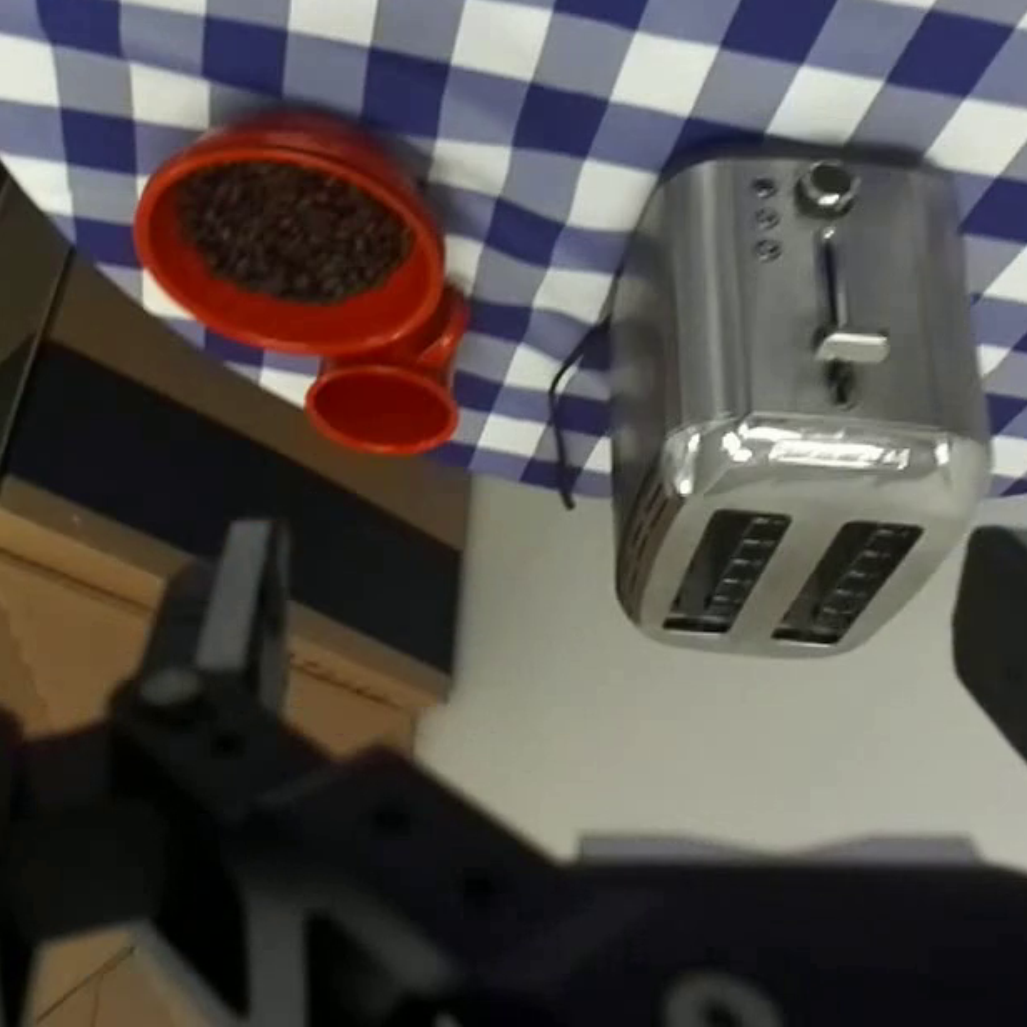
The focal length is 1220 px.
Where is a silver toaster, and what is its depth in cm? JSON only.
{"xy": [802, 429], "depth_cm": 53.4}
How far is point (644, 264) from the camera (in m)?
0.634
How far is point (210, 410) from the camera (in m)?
1.197
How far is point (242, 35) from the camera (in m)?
0.603
